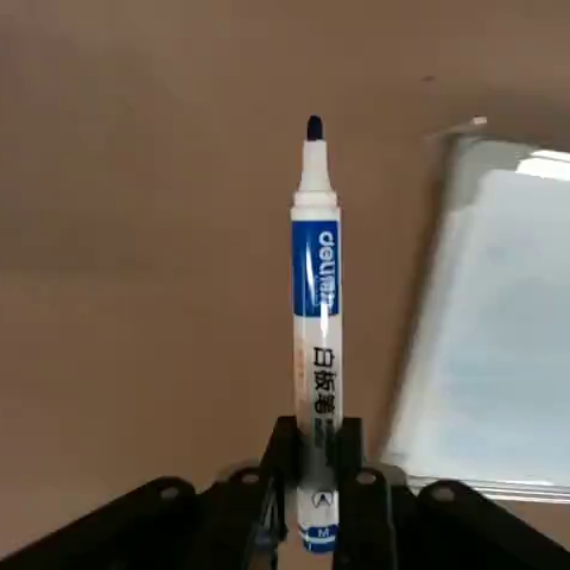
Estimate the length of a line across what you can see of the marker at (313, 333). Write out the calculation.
Real span ≈ 1.3 cm
Edges: (295, 334), (341, 333)
Span in the image = √((341 − 295)² + (334 − 333)²) = 46 px
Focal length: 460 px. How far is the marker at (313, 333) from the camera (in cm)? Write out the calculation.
Depth = focal length × real span ÷ span in the image = 460 × 1.3 ÷ 46 = 13.0 cm
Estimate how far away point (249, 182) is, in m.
0.293
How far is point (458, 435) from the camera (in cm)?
37.6
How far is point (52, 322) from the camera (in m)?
0.329
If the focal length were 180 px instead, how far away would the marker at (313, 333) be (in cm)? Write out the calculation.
Depth = focal length × real span ÷ span in the image = 180 × 1.3 ÷ 46 = 5.1 cm
